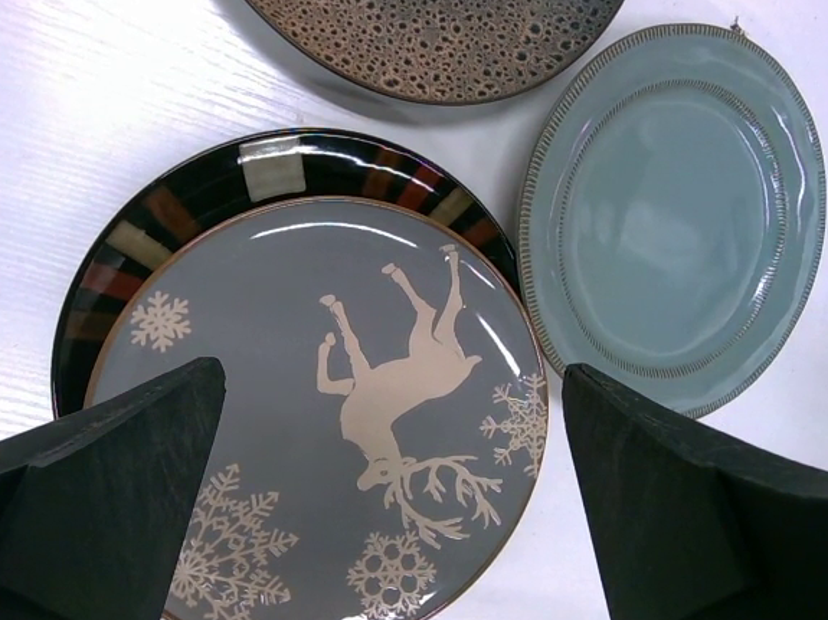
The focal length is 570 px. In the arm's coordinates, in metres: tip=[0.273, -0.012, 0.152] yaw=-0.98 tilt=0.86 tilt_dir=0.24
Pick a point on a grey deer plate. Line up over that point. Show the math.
Grey deer plate: pixel (379, 446)
Where the gripper would land: (302, 321)
Error right in the image ≈ 0.037 m
Error up in the image ≈ -0.063 m
Image right, in the arm's axes = (cos(yaw), sin(yaw)) = (cos(-0.98), sin(-0.98)) = (0.557, -0.830)
Image up, in the arm's axes = (-sin(yaw), cos(yaw)) = (0.830, 0.557)
Move = error right · image right + error up · image up = 0.037 · (0.557, -0.830) + (-0.063) · (0.830, 0.557) = (-0.032, -0.066) m
Goal = tip + move = (0.273, -0.012) + (-0.032, -0.066) = (0.241, -0.078) m
Distance to move = √((-0.032)² + (-0.066)²) = 0.073 m
Lined up to begin with (within 0.02 m)? 0.073 ≥ 0.02, so no
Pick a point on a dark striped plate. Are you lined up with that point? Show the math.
Dark striped plate: pixel (258, 170)
Where the gripper would land: (302, 321)
Error right in the image ≈ -0.019 m
Error up in the image ≈ 0.067 m
Image right, in the arm's axes = (cos(yaw), sin(yaw)) = (cos(-0.98), sin(-0.98)) = (0.557, -0.830)
Image up, in the arm's axes = (-sin(yaw), cos(yaw)) = (0.830, 0.557)
Move = error right · image right + error up · image up = -0.019 · (0.557, -0.830) + 0.067 · (0.830, 0.557) = (0.045, 0.053) m
Goal = tip + move = (0.273, -0.012) + (0.045, 0.053) = (0.318, 0.041) m
Distance to move = √(0.045² + 0.053²) = 0.070 m
Lined up (within 0.02 m)? 0.070 ≥ 0.02, so no
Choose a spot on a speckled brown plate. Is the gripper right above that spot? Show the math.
Speckled brown plate: pixel (447, 29)
Where the gripper would land: (302, 321)
Error right in the image ≈ 0.073 m
Error up in the image ≈ 0.140 m
Image right, in the arm's axes = (cos(yaw), sin(yaw)) = (cos(-0.98), sin(-0.98)) = (0.557, -0.830)
Image up, in the arm's axes = (-sin(yaw), cos(yaw)) = (0.830, 0.557)
Move = error right · image right + error up · image up = 0.073 · (0.557, -0.830) + 0.140 · (0.830, 0.557) = (0.157, 0.017) m
Goal = tip + move = (0.273, -0.012) + (0.157, 0.017) = (0.430, 0.005) m
Distance to move = √(0.157² + 0.017²) = 0.158 m
Lined up (within 0.02 m)? 0.158 ≥ 0.02, so no
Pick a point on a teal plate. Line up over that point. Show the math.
Teal plate: pixel (673, 219)
Where the gripper would land: (302, 321)
Error right in the image ≈ 0.215 m
Error up in the image ≈ 0.052 m
Image right, in the arm's axes = (cos(yaw), sin(yaw)) = (cos(-0.98), sin(-0.98)) = (0.557, -0.830)
Image up, in the arm's axes = (-sin(yaw), cos(yaw)) = (0.830, 0.557)
Move = error right · image right + error up · image up = 0.215 · (0.557, -0.830) + 0.052 · (0.830, 0.557) = (0.163, -0.149) m
Goal = tip + move = (0.273, -0.012) + (0.163, -0.149) = (0.436, -0.161) m
Distance to move = √(0.163² + (-0.149)²) = 0.221 m
Lined up to begin with (within 0.02 m)? 0.221 ≥ 0.02, so no
